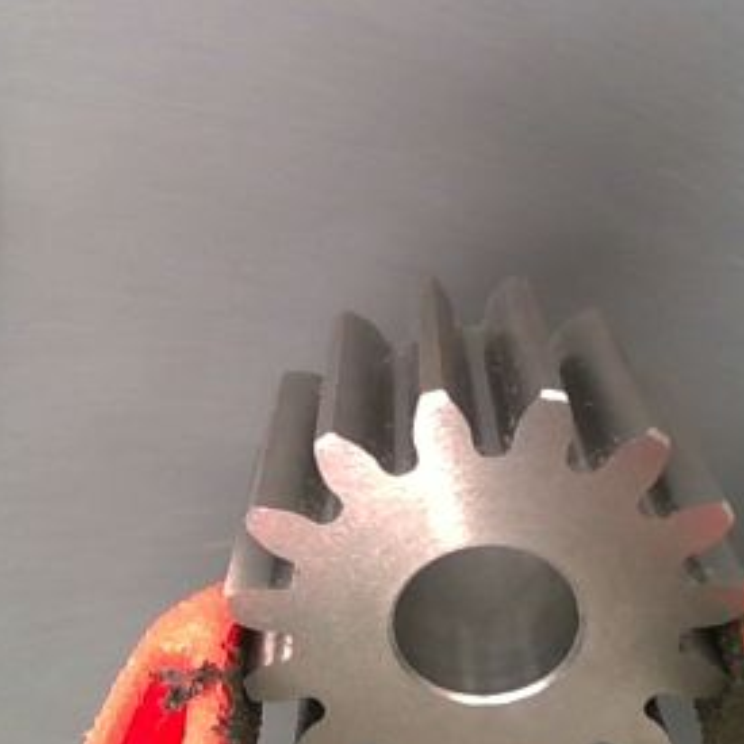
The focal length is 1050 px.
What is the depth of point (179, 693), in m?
0.078
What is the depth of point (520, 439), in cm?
7.5
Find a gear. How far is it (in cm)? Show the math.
Location: (474, 572)
Edges: (254, 479), (735, 616)
Apparent size = √((735 − 254)² + (616 − 479)²) = 500 px
True size ≈ 3.9 cm
Depth = focal length × true size / apparent size = 1050 × 3.9 / 500 = 8.2 cm
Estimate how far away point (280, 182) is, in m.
0.153
